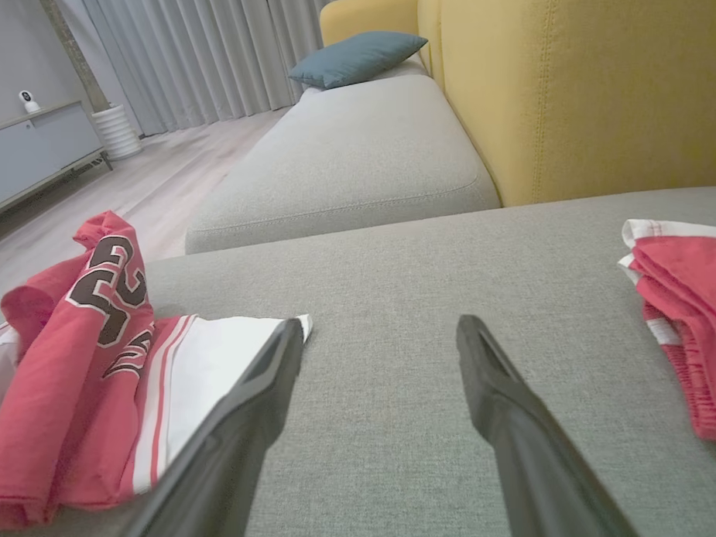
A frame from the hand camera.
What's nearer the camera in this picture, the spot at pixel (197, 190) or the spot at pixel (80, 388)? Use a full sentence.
Checking the spot at pixel (197, 190) against the spot at pixel (80, 388), the one with less depth is the spot at pixel (80, 388).
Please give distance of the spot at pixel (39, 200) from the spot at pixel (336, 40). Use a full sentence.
Measured in 3D, the distance from the spot at pixel (39, 200) to the spot at pixel (336, 40) is 224 cm.
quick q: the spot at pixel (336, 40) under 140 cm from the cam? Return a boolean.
False
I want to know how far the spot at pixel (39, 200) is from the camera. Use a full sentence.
Looking through the camera, the spot at pixel (39, 200) is about 262 cm away.
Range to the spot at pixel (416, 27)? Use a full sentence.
The camera is separated from the spot at pixel (416, 27) by 249 cm.
